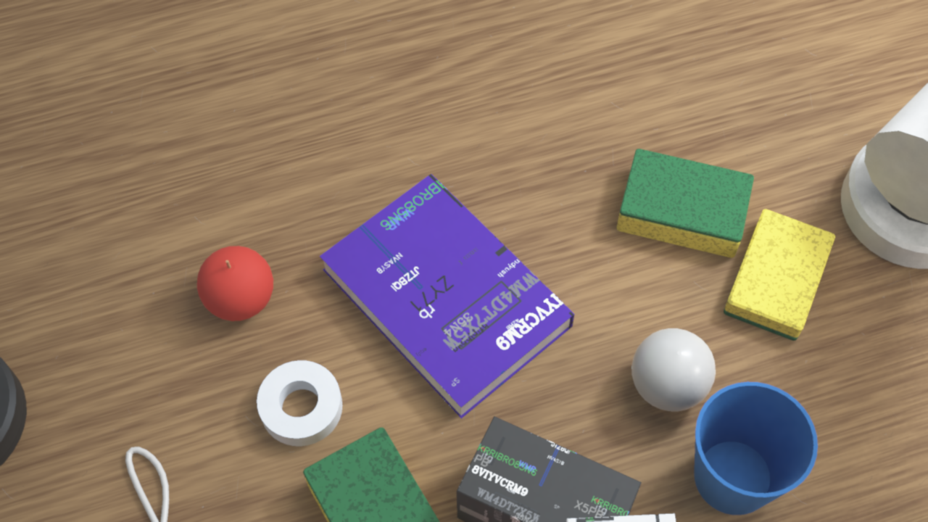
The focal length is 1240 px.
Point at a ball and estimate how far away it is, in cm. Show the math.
Location: (673, 370)
Opposite edges: (631, 369), (715, 369)
Apparent size = 715 − 631 = 84 px
Real size ≈ 6.5 cm
Distance from the camera = focal length × real size ÷ apparent size = 1240 × 6.5 ÷ 84 = 96.0 cm
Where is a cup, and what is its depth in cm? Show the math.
Location: (752, 446)
Opposite edges: (754, 510), (758, 382)
Apparent size = √((758 − 754)² + (510 − 382)²) = 128 px
Real size ≈ 9.5 cm
Distance from the camera = focal length × real size ÷ apparent size = 1240 × 9.5 ÷ 128 = 92.0 cm
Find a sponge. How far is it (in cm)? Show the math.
Location: (779, 275)
Opposite edges: (759, 328), (800, 221)
Apparent size = √((800 − 759)² + (328 − 221)²) = 115 px
Real size ≈ 10.3 cm
Distance from the camera = focal length × real size ÷ apparent size = 1240 × 10.3 ÷ 115 = 111.1 cm
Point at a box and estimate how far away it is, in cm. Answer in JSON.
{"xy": [538, 481], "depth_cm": 91.7}
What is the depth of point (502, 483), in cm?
91.6
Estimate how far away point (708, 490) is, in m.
0.946
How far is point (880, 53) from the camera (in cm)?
118.8
